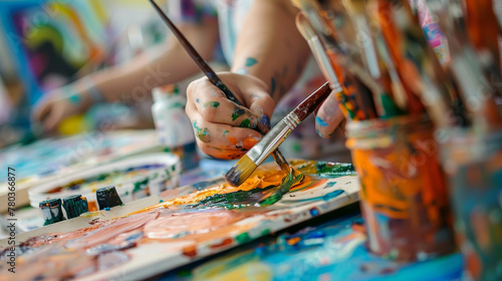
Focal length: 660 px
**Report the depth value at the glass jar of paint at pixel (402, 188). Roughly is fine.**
About 0.45 meters

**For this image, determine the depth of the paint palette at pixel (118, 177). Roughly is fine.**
About 0.89 meters

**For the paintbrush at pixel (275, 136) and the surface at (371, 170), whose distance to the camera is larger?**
The paintbrush at pixel (275, 136)

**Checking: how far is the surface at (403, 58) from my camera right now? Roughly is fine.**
About 0.43 meters

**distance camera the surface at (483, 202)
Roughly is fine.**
About 0.40 meters

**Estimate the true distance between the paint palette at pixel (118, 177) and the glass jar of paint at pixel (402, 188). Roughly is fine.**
About 0.52 meters

